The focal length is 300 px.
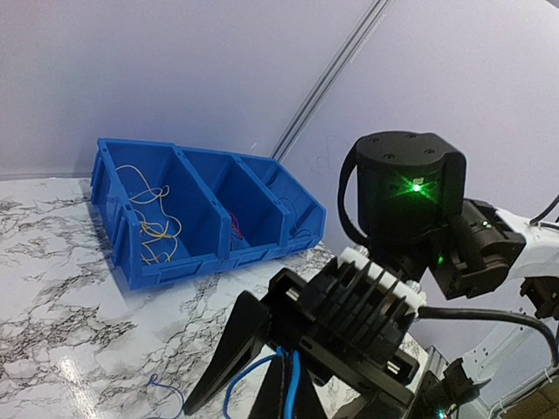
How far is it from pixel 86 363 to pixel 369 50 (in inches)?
36.38

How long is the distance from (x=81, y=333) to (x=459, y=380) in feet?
2.008

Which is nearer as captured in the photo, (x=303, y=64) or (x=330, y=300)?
(x=330, y=300)

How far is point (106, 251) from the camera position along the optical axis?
0.393 metres

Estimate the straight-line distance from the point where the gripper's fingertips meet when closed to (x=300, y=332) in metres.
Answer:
0.067

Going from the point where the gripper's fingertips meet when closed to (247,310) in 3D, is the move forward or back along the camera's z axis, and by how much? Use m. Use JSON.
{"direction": "forward", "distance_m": 0.061}

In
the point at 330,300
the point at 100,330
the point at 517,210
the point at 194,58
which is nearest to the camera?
the point at 330,300

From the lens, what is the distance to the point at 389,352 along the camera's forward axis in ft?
0.244

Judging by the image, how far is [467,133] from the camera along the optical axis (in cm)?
60.7

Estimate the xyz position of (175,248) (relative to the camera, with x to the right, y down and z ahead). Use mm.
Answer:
(-186, 56, 474)

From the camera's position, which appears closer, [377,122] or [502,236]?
[502,236]

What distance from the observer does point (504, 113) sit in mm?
544

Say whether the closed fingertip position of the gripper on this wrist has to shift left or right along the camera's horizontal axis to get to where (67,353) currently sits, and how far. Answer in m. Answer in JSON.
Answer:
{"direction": "left", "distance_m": 0.251}

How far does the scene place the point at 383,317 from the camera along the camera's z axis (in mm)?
77

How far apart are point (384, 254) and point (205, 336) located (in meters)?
0.302

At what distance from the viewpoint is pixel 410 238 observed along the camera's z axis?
0.180m

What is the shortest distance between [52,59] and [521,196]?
0.963 metres

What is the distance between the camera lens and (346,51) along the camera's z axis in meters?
0.750

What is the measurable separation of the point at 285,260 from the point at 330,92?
20.15 inches

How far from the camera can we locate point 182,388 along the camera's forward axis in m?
0.304

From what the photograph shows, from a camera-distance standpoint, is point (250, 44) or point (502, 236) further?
point (250, 44)

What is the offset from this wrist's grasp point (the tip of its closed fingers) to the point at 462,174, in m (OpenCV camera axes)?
(0.114, -0.080, 0.074)

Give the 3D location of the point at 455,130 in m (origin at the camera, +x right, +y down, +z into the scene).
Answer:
(0.420, -0.209, 0.624)

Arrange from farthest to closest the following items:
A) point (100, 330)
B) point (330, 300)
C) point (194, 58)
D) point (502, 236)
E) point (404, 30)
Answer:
1. point (404, 30)
2. point (194, 58)
3. point (100, 330)
4. point (502, 236)
5. point (330, 300)

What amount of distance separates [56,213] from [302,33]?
649 millimetres

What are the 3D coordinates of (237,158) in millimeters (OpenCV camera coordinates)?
(-105, -125, 634)

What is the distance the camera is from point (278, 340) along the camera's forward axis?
0.166 metres
